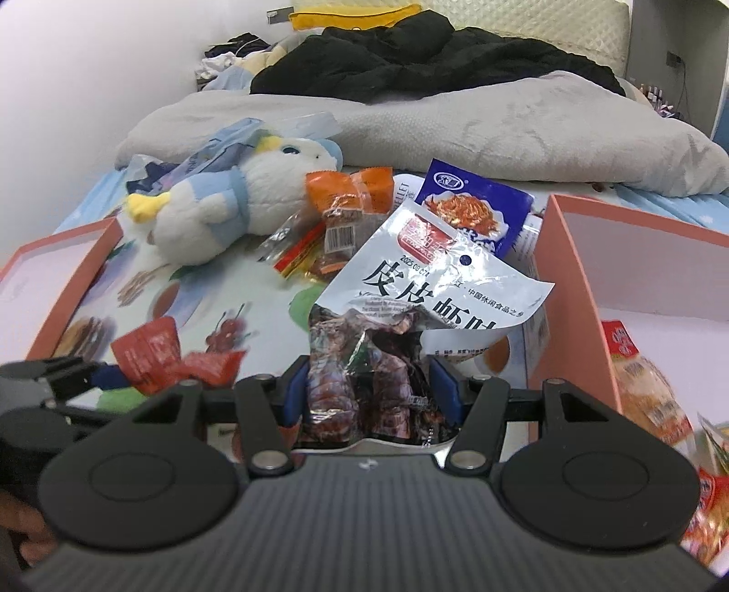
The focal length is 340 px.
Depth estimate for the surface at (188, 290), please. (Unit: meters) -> 0.338 meters.
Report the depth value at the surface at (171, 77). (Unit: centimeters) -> 119.8 centimeters.
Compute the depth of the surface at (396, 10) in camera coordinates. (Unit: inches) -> 48.2 inches.
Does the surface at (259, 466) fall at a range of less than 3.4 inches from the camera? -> Yes.
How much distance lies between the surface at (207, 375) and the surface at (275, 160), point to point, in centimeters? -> 24.4 centimeters.
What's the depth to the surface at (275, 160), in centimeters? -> 33.5 centimeters.
